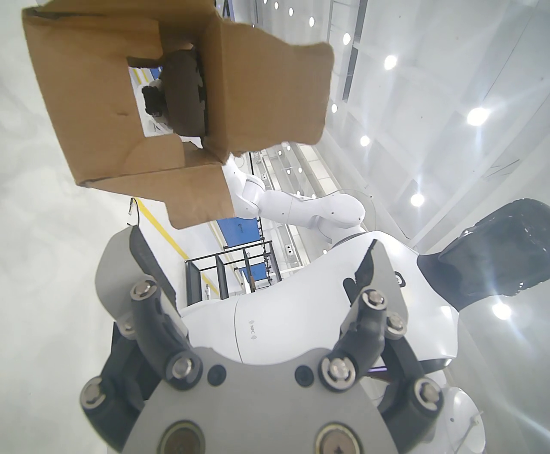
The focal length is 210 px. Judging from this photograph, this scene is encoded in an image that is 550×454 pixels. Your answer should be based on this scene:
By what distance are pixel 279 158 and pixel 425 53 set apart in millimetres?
4098

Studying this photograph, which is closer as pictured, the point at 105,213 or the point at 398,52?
the point at 105,213

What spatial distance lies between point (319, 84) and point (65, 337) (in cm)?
39.8

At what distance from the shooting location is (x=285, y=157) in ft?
21.101

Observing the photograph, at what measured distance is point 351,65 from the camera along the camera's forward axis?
4145 millimetres

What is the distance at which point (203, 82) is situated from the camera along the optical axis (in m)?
0.136

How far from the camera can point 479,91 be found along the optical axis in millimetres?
2412

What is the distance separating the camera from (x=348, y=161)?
4.837 meters

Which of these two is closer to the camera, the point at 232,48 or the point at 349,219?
the point at 232,48

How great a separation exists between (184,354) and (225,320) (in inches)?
17.88

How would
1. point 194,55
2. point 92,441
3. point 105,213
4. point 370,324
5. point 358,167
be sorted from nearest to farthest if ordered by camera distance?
1. point 370,324
2. point 194,55
3. point 92,441
4. point 105,213
5. point 358,167

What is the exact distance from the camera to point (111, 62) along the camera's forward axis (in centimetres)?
8.8

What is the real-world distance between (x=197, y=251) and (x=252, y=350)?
276.5cm

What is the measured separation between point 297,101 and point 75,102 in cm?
10.2

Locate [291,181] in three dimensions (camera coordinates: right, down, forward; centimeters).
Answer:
(87.4, -149.0, 618.5)

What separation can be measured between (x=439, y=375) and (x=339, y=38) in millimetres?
5790

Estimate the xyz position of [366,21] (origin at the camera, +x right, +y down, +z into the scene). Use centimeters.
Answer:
(187.6, -377.4, 340.8)

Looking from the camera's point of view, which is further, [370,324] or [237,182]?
[237,182]

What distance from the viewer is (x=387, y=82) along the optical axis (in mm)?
3527

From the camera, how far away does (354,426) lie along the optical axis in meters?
0.048

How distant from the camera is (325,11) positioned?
3965mm

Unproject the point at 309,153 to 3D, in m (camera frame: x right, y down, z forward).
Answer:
(1.367, -2.289, 6.042)

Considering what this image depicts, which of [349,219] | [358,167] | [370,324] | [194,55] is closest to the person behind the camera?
[370,324]
